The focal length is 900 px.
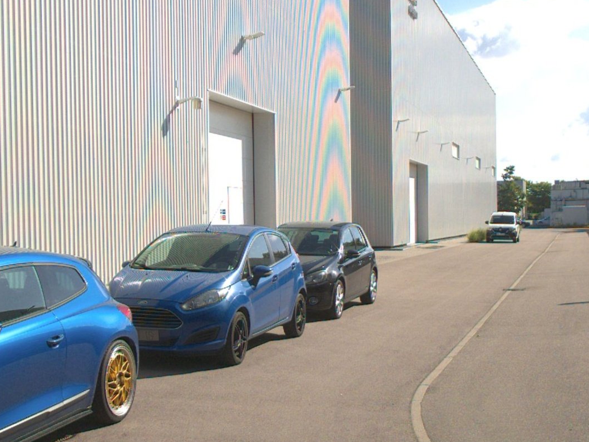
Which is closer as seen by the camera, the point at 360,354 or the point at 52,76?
the point at 360,354

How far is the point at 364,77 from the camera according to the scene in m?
43.6

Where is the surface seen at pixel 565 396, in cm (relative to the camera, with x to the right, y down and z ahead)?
(234, 144, 785)

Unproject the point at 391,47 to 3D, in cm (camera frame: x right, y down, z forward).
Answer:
(464, -789, 4329)

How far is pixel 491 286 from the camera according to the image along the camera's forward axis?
844 inches

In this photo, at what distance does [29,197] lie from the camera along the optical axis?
14048 mm

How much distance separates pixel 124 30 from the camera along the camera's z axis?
682 inches

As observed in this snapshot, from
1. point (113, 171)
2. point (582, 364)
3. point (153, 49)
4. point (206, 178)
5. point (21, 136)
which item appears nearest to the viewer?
point (582, 364)

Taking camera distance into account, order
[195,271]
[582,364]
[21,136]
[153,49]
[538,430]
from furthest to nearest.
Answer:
[153,49]
[21,136]
[195,271]
[582,364]
[538,430]

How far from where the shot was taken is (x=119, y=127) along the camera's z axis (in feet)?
55.8

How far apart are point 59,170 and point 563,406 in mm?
9964

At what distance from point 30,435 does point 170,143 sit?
13.8 m

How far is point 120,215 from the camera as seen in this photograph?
669 inches

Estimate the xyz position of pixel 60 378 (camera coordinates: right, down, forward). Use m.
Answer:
(-1.63, 1.04, 6.16)

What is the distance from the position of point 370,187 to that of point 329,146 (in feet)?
38.7

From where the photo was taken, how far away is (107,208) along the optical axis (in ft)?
54.2

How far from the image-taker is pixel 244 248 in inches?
420

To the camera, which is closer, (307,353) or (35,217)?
(307,353)

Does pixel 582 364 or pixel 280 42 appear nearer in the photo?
pixel 582 364

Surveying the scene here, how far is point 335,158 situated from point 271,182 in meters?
7.02

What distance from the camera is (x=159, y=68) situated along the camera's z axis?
739 inches

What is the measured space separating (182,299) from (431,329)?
5042mm

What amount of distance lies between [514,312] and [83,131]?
8.07m
